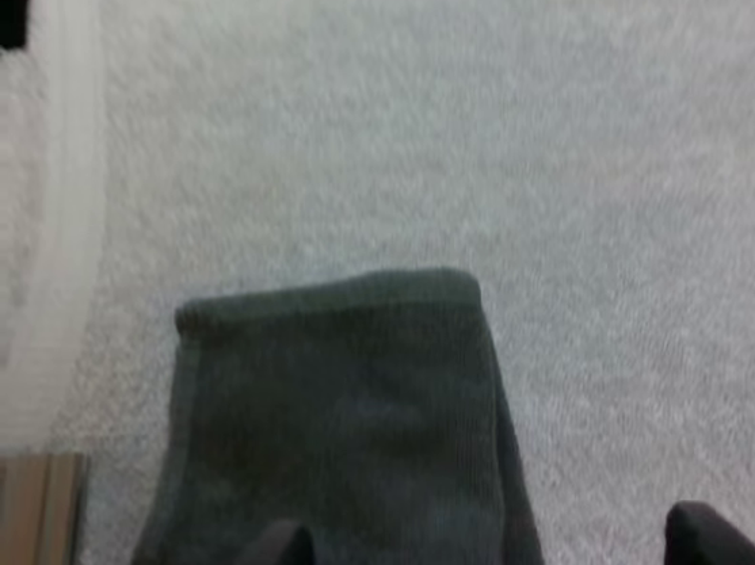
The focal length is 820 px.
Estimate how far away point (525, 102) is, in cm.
43.8
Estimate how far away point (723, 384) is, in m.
0.394
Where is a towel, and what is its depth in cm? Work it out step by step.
Position in the image: (339, 408)
Edges: (171, 417), (508, 417)
Size in pixels = 508 - 171 = 337 px
Actual size ~ 15.4 cm
Distance from the camera = focal length * actual size / size in pixels = 820 * 15.4 / 337 = 37.5 cm
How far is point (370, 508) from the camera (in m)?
0.356
